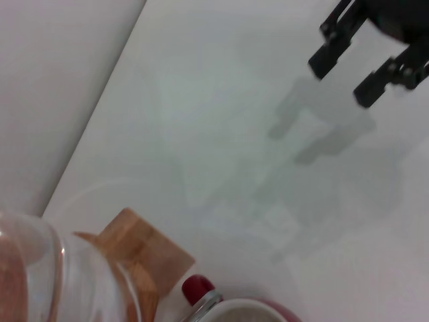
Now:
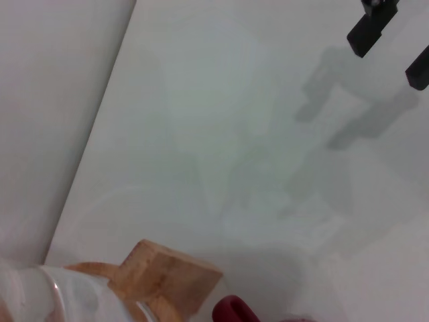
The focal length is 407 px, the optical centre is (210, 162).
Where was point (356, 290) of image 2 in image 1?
[308, 282]
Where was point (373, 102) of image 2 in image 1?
[335, 124]
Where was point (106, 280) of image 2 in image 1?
[94, 240]
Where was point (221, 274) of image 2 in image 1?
[194, 261]
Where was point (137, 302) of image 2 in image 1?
[117, 263]
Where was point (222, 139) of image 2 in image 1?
[205, 146]
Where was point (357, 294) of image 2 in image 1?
[308, 284]
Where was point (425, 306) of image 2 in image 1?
[365, 298]
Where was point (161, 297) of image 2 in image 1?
[138, 263]
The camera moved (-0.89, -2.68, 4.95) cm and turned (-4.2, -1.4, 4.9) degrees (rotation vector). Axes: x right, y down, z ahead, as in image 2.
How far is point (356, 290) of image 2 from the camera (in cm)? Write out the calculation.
In image 1: (308, 282)
Lens distortion: small
Corrected for the turn = (308, 282) rotated by (4.2, 1.4, -4.9) degrees = (325, 242)
Disparity in y = 242 - 290 = -48 px
Pixels from centre = 242 - 162 = 80 px
Depth = (focal length * move down - pixels from centre * move ahead) / disparity = (407 * (-2.68) - 80 * 4.95) / (-48) = (-1090.76 - 396) / (-48) = -1486.76 / (-48) = 31.0 cm
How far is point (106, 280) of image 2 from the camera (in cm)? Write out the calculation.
In image 1: (94, 240)
Lens distortion: small
Corrected for the turn = (94, 240) rotated by (4.2, 1.4, -4.9) degrees = (112, 218)
Disparity in y = 218 - 280 = -62 px
Pixels from centre = 218 - 162 = 56 px
Depth = (focal length * move down - pixels from centre * move ahead) / disparity = (407 * (-2.68) - 56 * 4.95) / (-62) = (-1090.76 - 277.2) / (-62) = -1367.96 / (-62) = 22.1 cm
